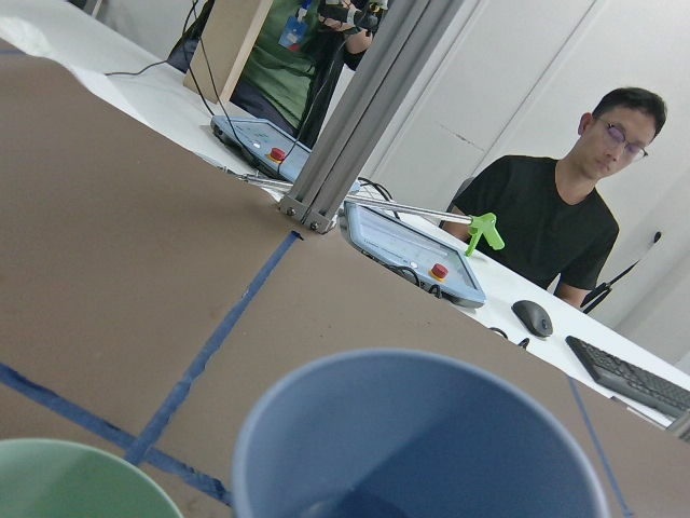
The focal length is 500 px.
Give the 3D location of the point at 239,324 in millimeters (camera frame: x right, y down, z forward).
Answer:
(-85, 53, 397)

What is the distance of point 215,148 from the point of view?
973 mm

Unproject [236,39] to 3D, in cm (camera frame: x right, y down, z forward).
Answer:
(-25.3, -50.3, 115.0)

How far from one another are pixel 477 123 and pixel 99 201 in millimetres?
2233

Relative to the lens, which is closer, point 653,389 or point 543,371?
point 543,371

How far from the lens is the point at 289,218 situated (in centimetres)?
60.8

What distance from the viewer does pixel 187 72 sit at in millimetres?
1188

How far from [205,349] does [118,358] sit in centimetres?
6.2

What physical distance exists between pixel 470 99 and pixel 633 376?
1.647 m

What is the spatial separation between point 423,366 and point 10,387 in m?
0.212

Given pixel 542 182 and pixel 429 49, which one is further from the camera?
pixel 542 182

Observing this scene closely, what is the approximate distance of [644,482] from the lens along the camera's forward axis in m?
0.527

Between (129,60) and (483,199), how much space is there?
1.019 metres

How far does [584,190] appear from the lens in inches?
58.20

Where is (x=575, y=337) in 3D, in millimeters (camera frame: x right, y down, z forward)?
(505, 176, 1100)

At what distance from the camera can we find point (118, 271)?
37.2 cm

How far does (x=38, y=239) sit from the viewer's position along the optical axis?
35.6cm

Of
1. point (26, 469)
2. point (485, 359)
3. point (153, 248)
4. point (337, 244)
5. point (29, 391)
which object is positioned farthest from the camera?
point (337, 244)

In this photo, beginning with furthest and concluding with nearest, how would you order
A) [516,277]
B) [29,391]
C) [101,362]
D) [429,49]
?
[516,277] → [429,49] → [101,362] → [29,391]

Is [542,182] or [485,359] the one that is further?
[542,182]

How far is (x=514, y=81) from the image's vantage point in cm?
232.5

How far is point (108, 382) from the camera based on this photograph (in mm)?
288

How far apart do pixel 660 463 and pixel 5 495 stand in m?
0.655
